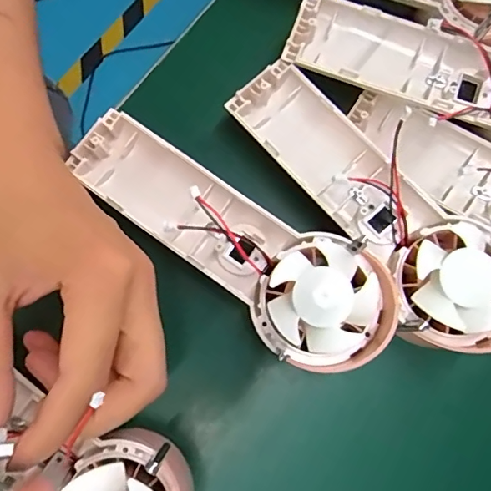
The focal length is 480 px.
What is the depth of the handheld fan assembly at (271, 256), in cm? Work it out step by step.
Endpoints: (109, 110), (381, 352)
Real size ≈ 18.1 cm
Size in pixels = √((381 − 109)² + (352 − 110)²) = 364 px
Depth = focal length × real size / size in pixels = 480 × 18.1 / 364 = 23.9 cm
